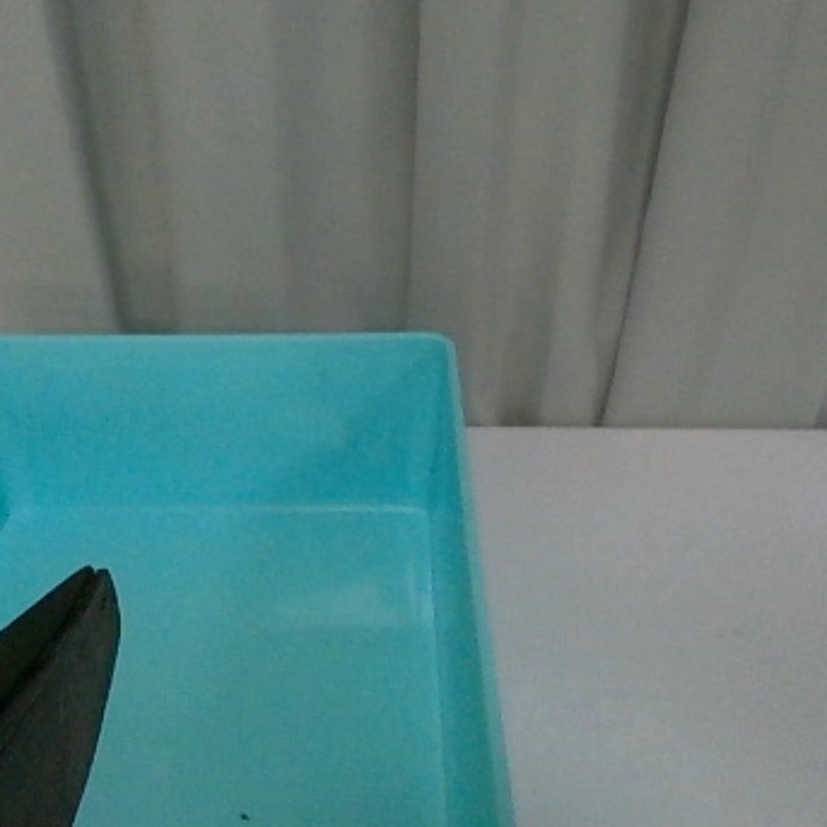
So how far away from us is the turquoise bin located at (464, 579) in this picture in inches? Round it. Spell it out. Thirteen inches.
